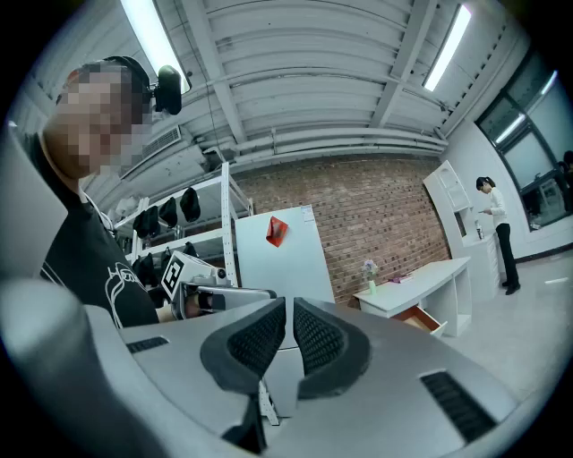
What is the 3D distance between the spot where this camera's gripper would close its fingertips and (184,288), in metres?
0.157

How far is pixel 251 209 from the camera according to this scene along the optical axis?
1604 mm

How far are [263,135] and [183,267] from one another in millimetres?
2216

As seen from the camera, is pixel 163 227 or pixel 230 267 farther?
pixel 163 227

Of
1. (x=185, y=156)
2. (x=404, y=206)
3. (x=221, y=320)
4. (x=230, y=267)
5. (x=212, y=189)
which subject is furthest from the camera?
(x=404, y=206)

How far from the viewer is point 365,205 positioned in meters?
1.629

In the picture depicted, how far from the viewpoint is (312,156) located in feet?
6.182

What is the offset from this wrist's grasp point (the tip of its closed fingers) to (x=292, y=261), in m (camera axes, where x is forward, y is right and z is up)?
(0.722, 0.024, -0.138)

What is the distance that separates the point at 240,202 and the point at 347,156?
5.770ft

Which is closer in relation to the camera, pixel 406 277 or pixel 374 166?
pixel 406 277

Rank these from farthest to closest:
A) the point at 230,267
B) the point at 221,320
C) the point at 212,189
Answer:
1. the point at 212,189
2. the point at 230,267
3. the point at 221,320

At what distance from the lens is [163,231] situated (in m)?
1.650

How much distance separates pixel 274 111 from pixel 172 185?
193.1 cm

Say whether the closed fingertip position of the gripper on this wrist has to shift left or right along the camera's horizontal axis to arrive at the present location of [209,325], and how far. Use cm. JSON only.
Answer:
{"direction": "left", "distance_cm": 3.9}

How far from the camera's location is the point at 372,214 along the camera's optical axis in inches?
62.62

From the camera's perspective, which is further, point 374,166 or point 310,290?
point 374,166

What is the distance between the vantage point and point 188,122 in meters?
1.239

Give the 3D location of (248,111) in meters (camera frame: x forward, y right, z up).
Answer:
(1.368, -0.532, 1.549)

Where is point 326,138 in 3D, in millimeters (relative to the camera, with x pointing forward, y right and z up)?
(1664, 520, 1321)

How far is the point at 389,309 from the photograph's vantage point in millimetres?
718

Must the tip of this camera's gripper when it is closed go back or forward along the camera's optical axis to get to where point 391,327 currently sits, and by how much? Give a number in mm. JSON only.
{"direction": "back", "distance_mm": 54}

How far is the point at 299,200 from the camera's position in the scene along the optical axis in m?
1.674

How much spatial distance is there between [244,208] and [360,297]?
61.45 inches

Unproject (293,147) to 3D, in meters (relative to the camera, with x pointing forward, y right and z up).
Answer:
(1.600, 0.046, 1.099)

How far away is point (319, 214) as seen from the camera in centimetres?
161.2

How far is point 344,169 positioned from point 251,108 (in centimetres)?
152.3

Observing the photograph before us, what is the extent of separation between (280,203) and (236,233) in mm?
897
